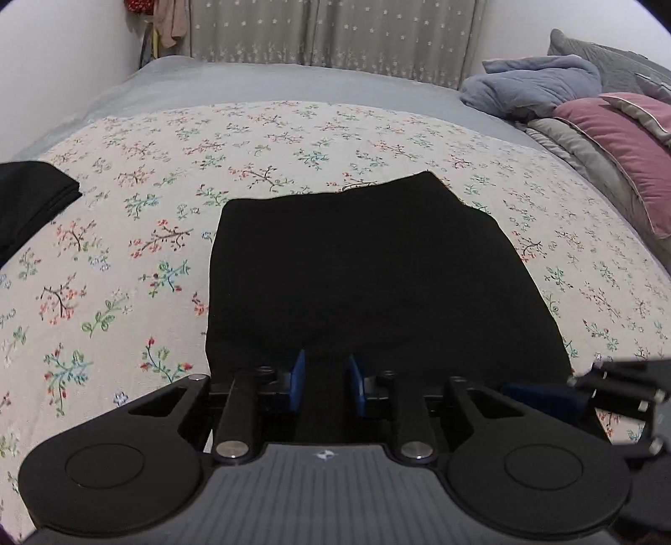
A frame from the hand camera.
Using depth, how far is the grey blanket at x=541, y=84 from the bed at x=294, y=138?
approx 99.4 centimeters
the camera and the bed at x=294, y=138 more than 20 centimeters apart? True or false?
True
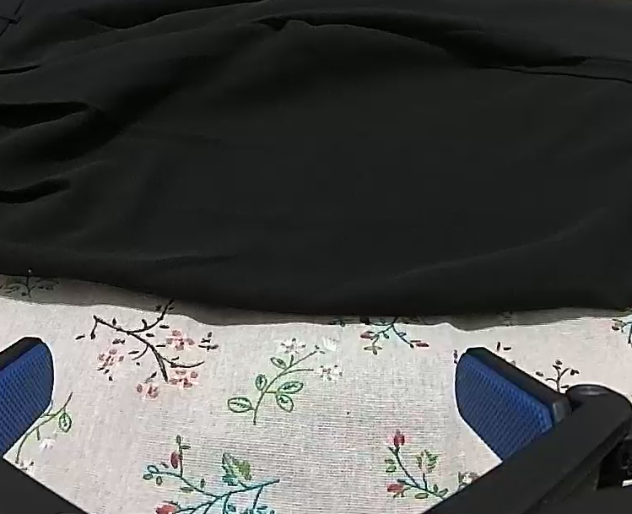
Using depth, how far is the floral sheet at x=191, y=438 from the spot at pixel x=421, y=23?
approx 34.6 centimeters
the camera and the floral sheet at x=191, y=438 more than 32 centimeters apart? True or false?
False
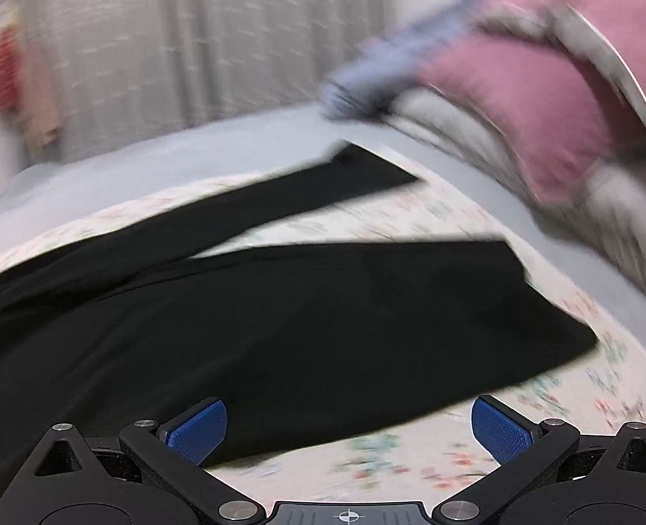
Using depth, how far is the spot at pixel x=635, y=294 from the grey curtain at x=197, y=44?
approx 231.2 centimeters
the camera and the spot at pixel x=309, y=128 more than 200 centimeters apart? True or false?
False
